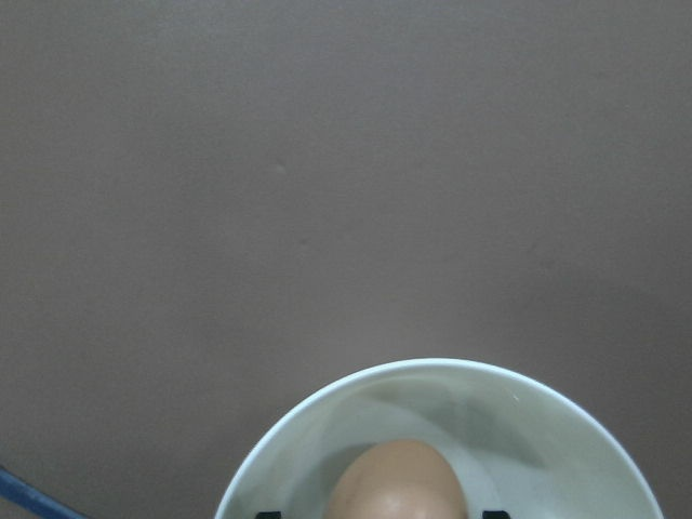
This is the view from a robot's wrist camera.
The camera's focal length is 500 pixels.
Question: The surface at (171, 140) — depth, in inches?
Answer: 7.2

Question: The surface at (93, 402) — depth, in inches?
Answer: 7.0

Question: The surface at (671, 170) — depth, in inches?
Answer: 7.2

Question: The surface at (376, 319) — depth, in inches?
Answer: 7.0

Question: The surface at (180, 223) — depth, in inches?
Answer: 7.2

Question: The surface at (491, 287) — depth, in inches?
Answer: 7.1

